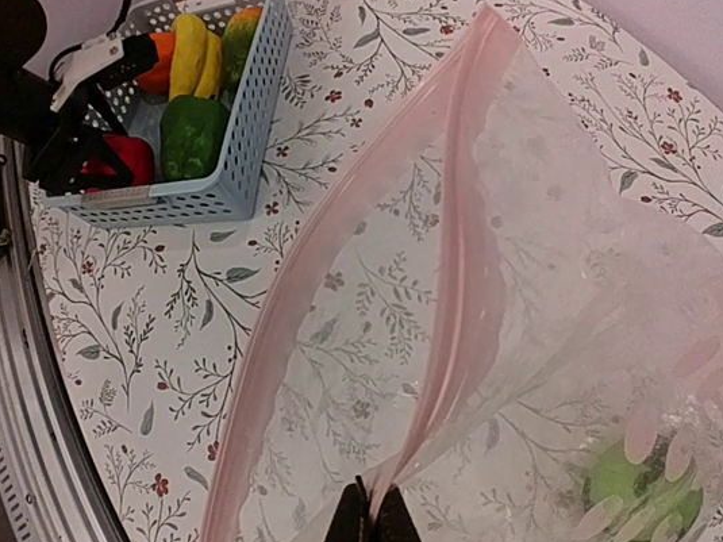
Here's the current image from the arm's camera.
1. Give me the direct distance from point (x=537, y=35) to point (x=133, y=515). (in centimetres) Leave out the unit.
61.2
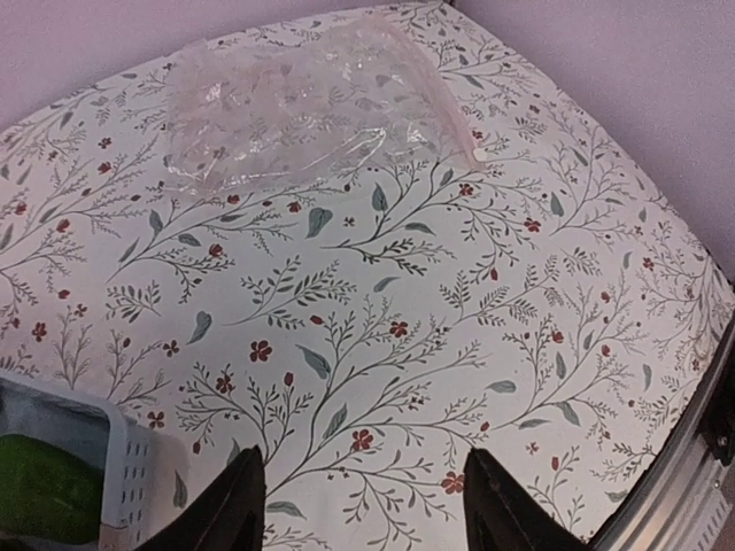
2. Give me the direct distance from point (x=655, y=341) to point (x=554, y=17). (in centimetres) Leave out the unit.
51.2
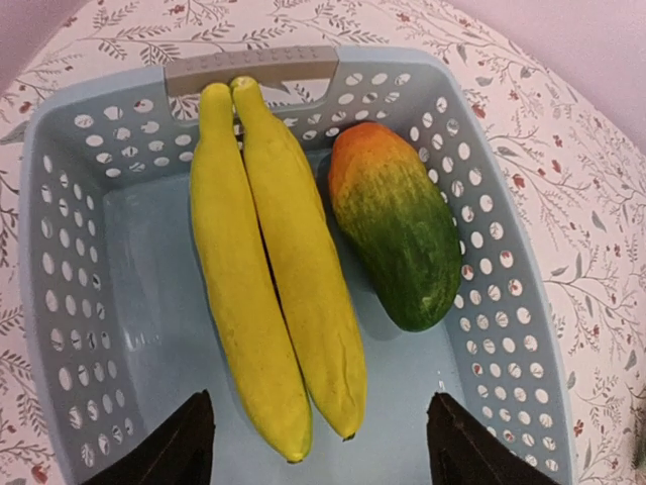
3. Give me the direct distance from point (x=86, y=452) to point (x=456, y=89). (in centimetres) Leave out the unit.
23.5
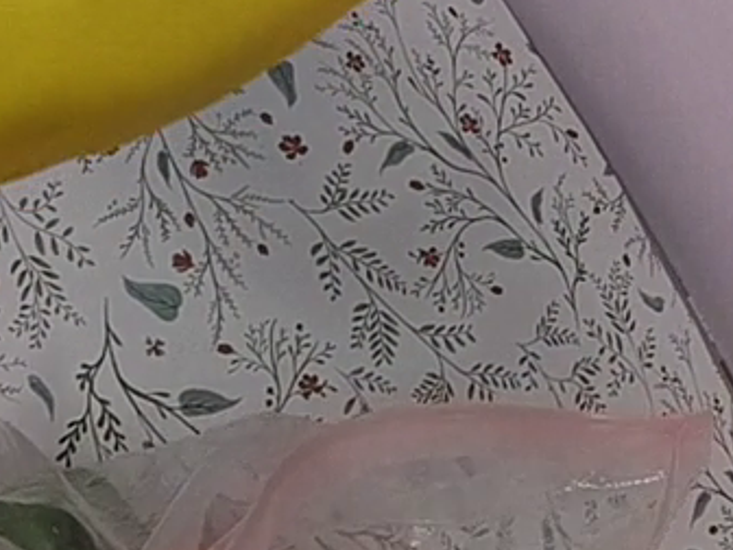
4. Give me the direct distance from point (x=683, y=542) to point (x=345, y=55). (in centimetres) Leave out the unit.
41.6
